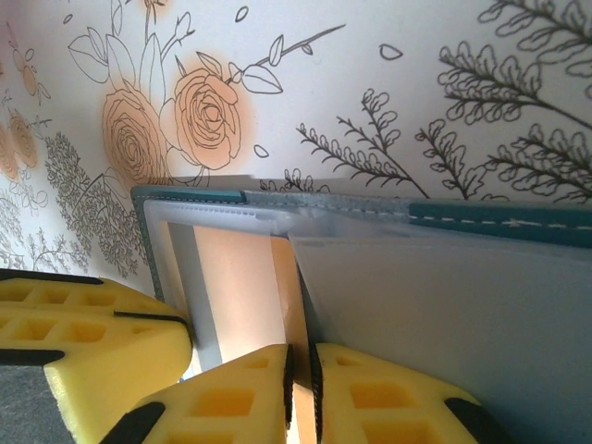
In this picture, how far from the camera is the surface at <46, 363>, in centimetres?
~8.4 cm
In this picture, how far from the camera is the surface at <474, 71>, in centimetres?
~5.6 cm
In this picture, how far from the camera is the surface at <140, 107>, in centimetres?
~11.2 cm
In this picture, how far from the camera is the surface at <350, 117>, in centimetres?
~7.1 cm
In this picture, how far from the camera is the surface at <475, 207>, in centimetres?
~6.1 cm
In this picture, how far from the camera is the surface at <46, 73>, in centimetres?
~14.4 cm
